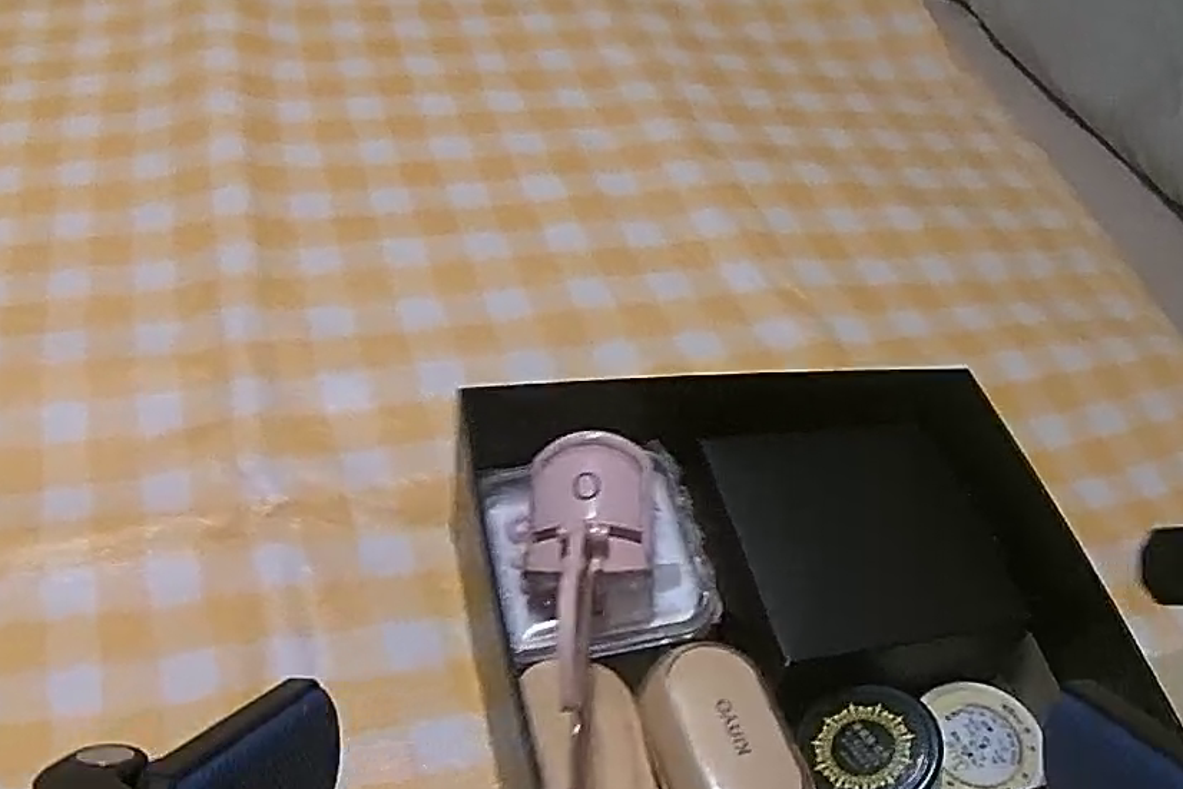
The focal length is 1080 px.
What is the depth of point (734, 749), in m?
0.299
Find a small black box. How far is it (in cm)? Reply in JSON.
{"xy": [935, 413], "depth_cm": 41.0}
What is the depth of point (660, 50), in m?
0.630
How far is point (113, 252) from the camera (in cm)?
42.0
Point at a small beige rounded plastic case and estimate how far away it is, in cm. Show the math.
Pixel: (729, 769)
Endpoints: (659, 779), (784, 725)
Span in the image = √((784 − 659)² + (779 − 725)²) = 136 px
Real span ≈ 4.0 cm
Distance = focal length × real span / span in the image = 1080 × 4.0 / 136 = 31.8 cm
